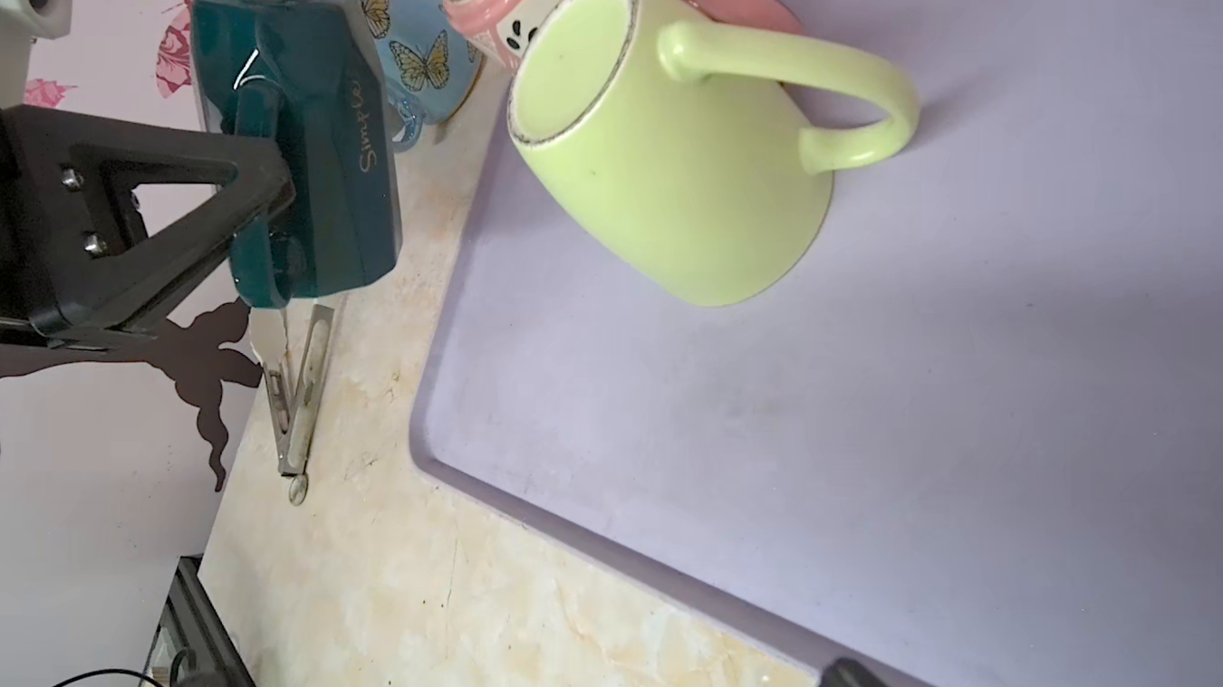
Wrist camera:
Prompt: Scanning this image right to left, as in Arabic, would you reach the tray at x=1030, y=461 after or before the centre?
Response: before

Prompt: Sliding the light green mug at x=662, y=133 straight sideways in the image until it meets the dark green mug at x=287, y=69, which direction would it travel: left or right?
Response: left

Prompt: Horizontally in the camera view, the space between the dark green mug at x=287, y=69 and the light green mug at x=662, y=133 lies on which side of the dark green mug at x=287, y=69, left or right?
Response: right

